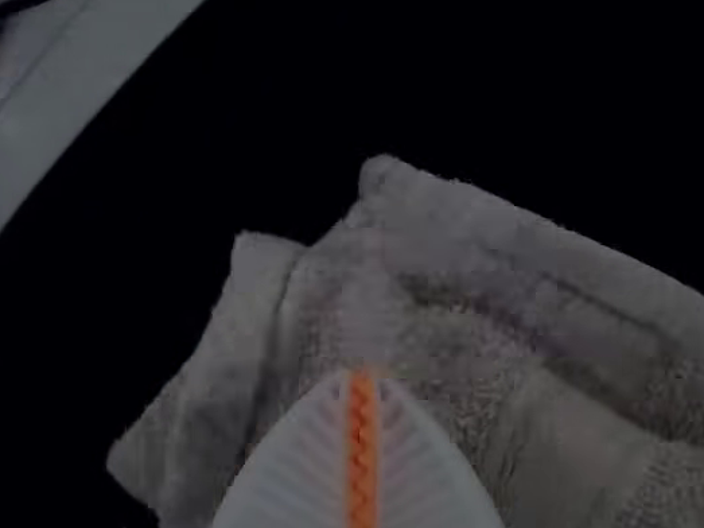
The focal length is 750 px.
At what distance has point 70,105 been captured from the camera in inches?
17.90

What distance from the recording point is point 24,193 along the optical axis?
43.4cm

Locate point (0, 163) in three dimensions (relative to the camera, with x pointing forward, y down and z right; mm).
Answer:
(494, -75, -263)

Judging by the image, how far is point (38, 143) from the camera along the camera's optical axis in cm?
46.0

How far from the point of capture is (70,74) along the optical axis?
1.601 feet

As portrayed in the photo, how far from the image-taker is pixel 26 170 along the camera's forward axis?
45.1cm

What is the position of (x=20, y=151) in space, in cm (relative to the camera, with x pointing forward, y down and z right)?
(47.6, -8.0, -23.6)

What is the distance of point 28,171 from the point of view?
1.464 feet

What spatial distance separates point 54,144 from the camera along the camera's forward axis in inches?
17.26

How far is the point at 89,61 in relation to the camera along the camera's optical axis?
475 millimetres

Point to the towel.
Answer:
(557,398)
